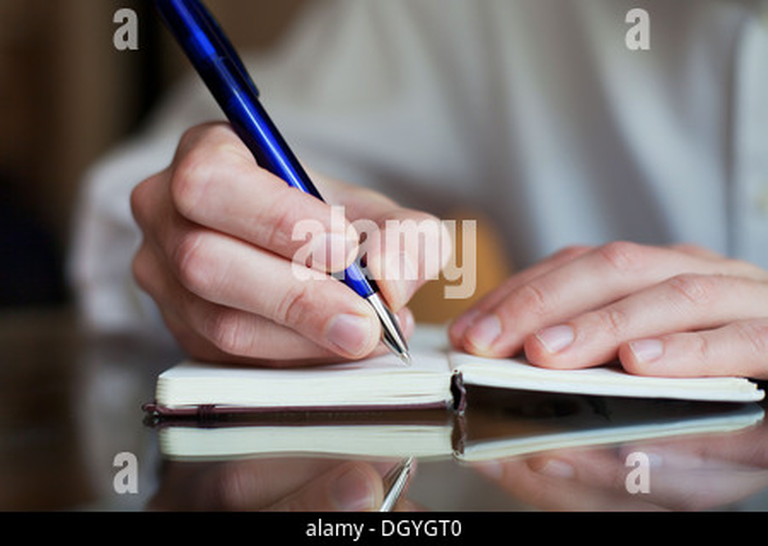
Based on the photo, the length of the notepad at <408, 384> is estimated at 0.17 meters.
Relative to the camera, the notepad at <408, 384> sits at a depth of 0.33 meters.
